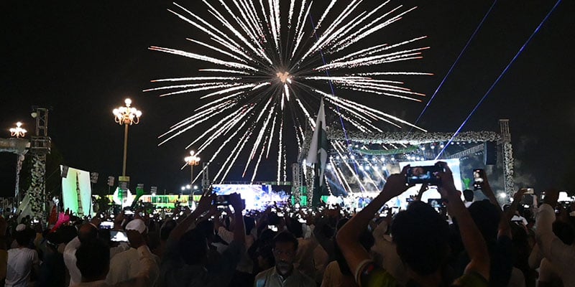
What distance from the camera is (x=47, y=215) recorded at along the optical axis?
81.2ft

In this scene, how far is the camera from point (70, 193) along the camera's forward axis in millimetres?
24234

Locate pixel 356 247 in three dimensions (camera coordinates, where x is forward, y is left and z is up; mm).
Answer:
(2236, -300, -457)

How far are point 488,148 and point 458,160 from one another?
2.81 m

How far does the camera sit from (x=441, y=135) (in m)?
34.0

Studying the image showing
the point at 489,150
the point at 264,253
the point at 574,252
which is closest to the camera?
the point at 574,252

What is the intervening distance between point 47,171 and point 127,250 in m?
55.5

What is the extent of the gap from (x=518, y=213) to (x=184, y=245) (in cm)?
750

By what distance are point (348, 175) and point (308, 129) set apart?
41.0 ft

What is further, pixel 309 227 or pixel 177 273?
pixel 309 227

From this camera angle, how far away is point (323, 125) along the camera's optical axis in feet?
69.6

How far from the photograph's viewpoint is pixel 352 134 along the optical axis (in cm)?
3347

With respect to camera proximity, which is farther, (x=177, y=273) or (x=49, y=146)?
(x=49, y=146)

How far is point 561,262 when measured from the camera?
405 cm

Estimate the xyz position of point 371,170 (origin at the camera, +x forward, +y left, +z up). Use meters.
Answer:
(42.22, -6.91, -2.23)

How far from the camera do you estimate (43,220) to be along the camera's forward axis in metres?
23.3

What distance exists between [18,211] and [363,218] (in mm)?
26048

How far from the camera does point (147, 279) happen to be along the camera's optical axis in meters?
3.85

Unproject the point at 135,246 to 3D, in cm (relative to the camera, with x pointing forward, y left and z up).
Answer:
(500, 149, -101)

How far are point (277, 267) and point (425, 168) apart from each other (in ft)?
6.53

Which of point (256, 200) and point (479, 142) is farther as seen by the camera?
point (256, 200)

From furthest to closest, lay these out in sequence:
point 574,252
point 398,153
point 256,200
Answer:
point 256,200
point 398,153
point 574,252

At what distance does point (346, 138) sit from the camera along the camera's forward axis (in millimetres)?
32344
